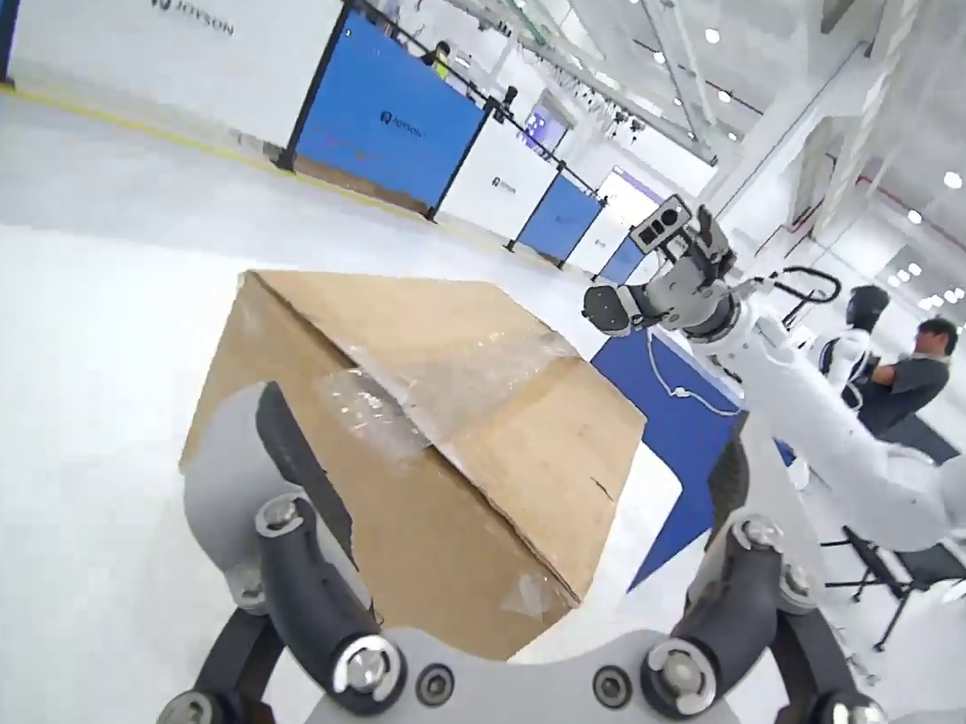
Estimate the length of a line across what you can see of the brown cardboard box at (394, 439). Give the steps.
Real size: about 26.1 cm
Opposite edges: (207, 377), (614, 513)
Size in pixels = sqrt((614 - 207)^2 + (513 - 377)^2) = 429 px
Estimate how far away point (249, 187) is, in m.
2.271
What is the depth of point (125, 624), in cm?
20.4
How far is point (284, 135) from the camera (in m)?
2.668
